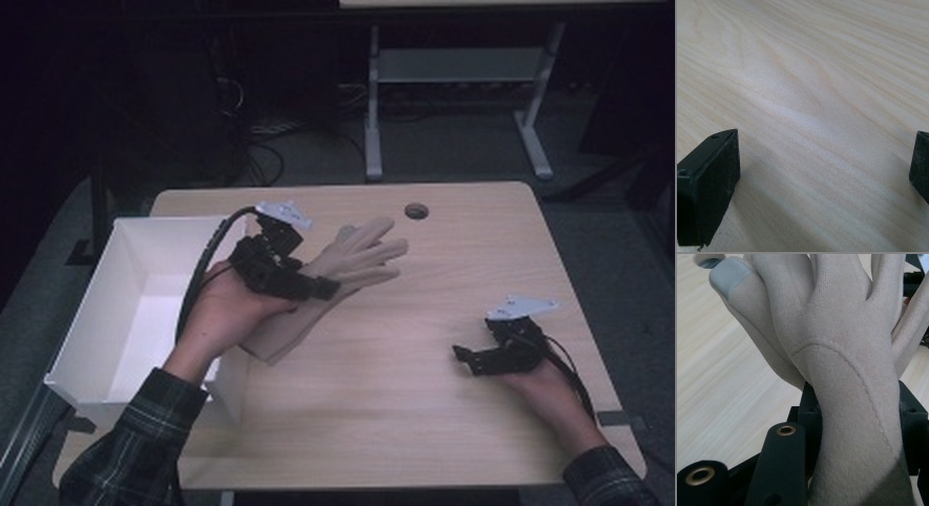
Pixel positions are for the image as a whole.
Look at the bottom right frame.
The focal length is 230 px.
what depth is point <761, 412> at 0.294 m.
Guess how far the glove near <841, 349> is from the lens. 0.082 m.
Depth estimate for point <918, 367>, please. 0.336 m.
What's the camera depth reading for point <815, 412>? 0.080 m.
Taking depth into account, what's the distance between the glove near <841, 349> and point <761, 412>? 0.228 m.
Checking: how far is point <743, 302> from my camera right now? 0.110 m.
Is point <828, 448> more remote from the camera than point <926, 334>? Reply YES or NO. NO.
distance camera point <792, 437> 0.070 m.
